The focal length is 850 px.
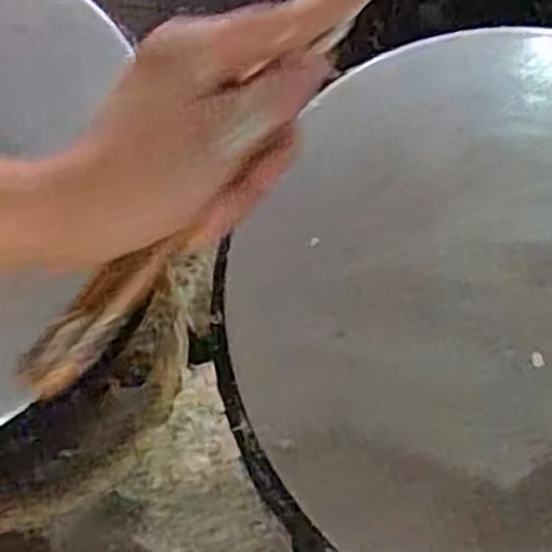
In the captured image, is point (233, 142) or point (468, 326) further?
point (468, 326)

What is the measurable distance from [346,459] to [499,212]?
0.180 m

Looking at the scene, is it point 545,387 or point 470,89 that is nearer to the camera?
point 545,387

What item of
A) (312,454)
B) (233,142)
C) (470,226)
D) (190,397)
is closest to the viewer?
(233,142)

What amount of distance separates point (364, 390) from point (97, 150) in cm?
23.8

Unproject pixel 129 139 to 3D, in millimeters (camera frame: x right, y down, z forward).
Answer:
(-55, -52, 318)

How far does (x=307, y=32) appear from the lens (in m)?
0.340

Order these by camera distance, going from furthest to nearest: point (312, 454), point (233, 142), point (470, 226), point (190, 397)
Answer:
point (190, 397)
point (470, 226)
point (312, 454)
point (233, 142)

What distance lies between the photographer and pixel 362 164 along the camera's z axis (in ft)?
1.775

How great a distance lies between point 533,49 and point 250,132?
1.080ft

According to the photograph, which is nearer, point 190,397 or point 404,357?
point 404,357

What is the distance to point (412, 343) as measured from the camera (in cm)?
50.2

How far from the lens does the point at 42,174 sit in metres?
0.319

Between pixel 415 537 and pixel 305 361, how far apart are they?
0.110m

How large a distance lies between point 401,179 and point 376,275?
6.6 centimetres

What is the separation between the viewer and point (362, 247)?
1.713 feet

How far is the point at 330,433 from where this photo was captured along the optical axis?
485 mm

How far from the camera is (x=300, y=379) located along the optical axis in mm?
496

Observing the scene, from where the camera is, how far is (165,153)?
319mm

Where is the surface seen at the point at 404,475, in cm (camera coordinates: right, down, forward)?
(6.9, 10.8, 47.6)

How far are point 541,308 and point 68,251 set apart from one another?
0.295 meters

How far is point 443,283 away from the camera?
20.28 inches

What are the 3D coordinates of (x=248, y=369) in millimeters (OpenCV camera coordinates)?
(-16, 54, 497)
